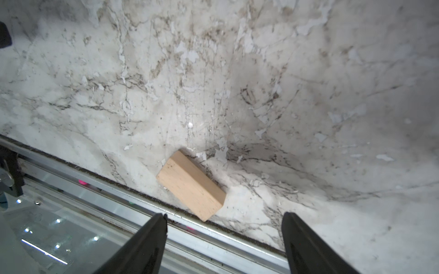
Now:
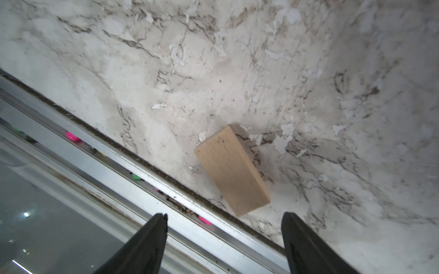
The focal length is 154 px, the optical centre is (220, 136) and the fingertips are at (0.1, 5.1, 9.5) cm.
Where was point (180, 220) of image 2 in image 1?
[170, 230]
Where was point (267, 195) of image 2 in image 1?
[220, 199]
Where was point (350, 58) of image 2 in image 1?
[246, 75]
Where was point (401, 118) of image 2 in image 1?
[308, 111]
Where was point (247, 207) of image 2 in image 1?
[207, 212]
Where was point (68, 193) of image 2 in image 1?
[91, 223]
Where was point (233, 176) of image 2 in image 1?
[188, 190]
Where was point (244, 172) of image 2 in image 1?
[194, 185]
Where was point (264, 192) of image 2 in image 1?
[215, 198]
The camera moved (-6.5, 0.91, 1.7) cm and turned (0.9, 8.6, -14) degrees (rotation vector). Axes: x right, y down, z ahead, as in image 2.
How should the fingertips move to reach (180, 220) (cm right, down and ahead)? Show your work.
In image 1: (170, 230)
Lens distortion: small
Without the rotation = (170, 230) rotated by (-0.9, -8.6, 14) degrees = (118, 221)
Shift in x = 118 − 180 = -62 px
Pixels from centre = 118 − 220 = -102 px
Depth = (focal length × move right − pixels from centre × move ahead) / shift = (154 × (-6.5) − (-102) × 1.7) / (-62) = (-1001 − (-173.4)) / (-62) = -827.6 / (-62) = 13.3 cm
Right of the camera ≈ -3.5 cm
Down from the camera ≈ 6.8 cm
Offset = (right, down, depth) − fingertips = (-3.5, 6.8, 13.3) − (0.1, 5.1, 9.5) = (-3.6, 1.7, 3.8) cm
Is that point where the fingertips would close? no
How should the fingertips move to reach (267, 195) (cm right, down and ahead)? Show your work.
In image 1: (220, 199)
Lens distortion: small
Without the rotation = (220, 199) rotated by (-0.9, -8.6, 14) degrees = (181, 198)
Shift in x = 181 − 267 = -86 px
Pixels from centre = 181 − 220 = -39 px
Depth = (focal length × move right − pixels from centre × move ahead) / shift = (154 × (-6.5) − (-39) × 1.7) / (-86) = (-1001 − (-66.3)) / (-86) = -934.7 / (-86) = 10.9 cm
Right of the camera ≈ 3.3 cm
Down from the camera ≈ 3.9 cm
Offset = (right, down, depth) − fingertips = (3.3, 3.9, 10.9) − (0.1, 5.1, 9.5) = (3.2, -1.2, 1.4) cm
Is that point where the fingertips would close? no
